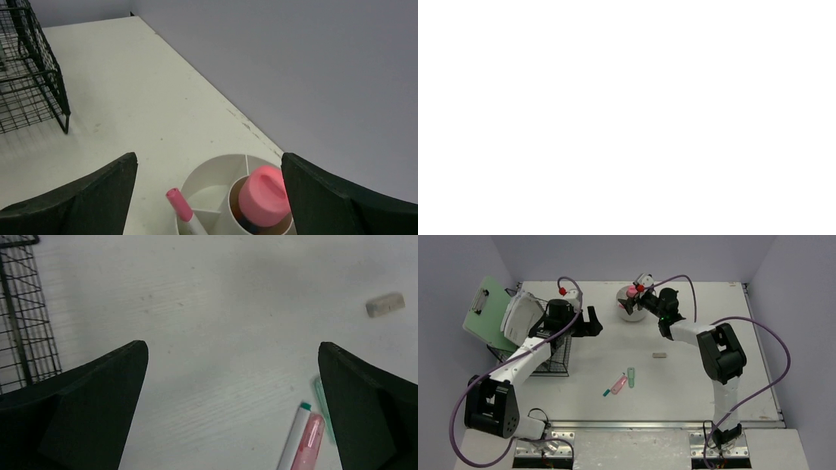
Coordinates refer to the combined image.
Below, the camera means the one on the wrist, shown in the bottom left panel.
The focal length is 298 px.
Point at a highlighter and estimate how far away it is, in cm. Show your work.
Location: (302, 462)
Endpoints: (297, 449), (317, 456)
Span in the image = √((317 − 297)² + (456 − 449)²) = 21 px
Physical span ≈ 2.3 cm
Depth = focal length × physical span / span in the image = 298 × 2.3 / 21 = 32.6 cm
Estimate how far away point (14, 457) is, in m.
0.066
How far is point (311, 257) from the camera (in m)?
0.359
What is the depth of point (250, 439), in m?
0.317
